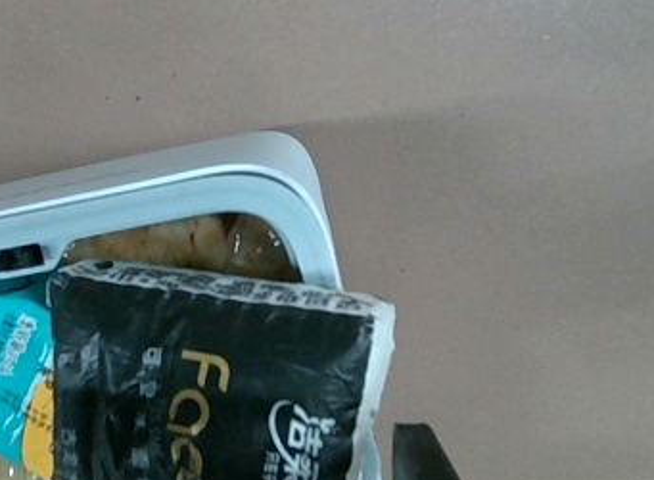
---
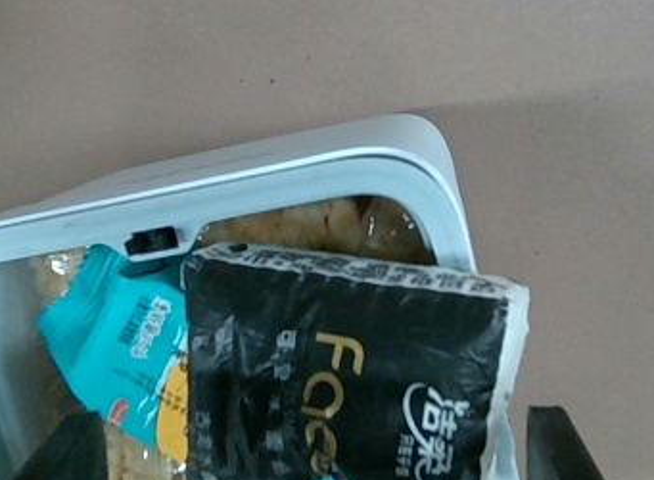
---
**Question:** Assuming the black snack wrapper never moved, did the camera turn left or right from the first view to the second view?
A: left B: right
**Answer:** A: left

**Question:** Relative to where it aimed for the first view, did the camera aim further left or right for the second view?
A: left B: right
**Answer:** A: left

